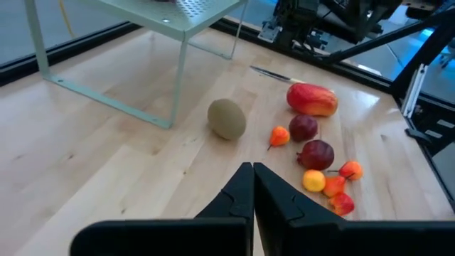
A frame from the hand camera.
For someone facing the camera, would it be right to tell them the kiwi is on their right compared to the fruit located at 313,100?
yes

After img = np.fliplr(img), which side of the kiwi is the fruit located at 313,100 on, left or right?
left

